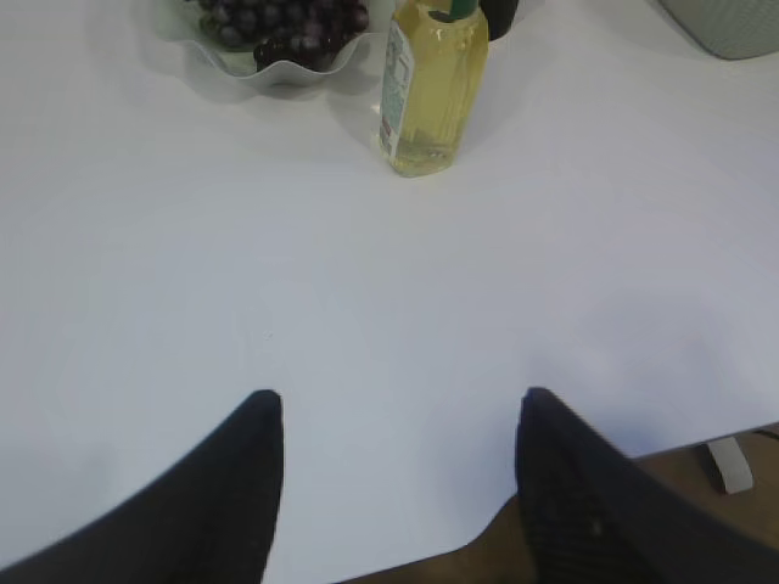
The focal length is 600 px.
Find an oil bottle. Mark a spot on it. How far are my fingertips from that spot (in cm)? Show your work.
Where the fingertips would meet: pixel (401, 429), depth ≈ 12.0 cm
Oil bottle: pixel (440, 37), depth ≈ 39.1 cm
Forward = object depth − fingertip depth = 39.1 − 12.0 = 27.1 cm
Right of the fingertips ≈ 3.0 cm
Down from the fingertips ≈ -18.5 cm
Distance = √(forward² + right² + down²) = √(27.1² + 3.0² + (-18.5)²) = 32.9 cm
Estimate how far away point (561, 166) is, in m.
0.529
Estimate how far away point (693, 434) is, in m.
0.420
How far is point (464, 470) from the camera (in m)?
0.389
